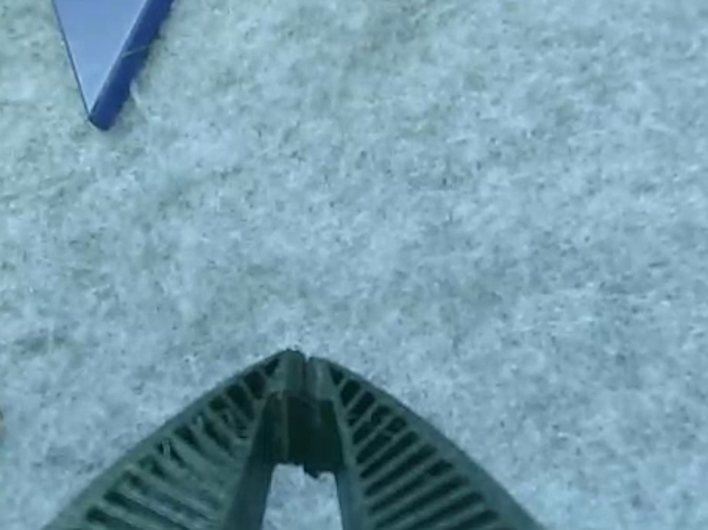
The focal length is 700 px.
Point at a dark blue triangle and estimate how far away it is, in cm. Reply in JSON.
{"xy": [105, 13], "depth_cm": 19.1}
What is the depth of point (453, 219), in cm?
16.0
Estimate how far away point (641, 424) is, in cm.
13.8
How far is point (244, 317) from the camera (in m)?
0.16
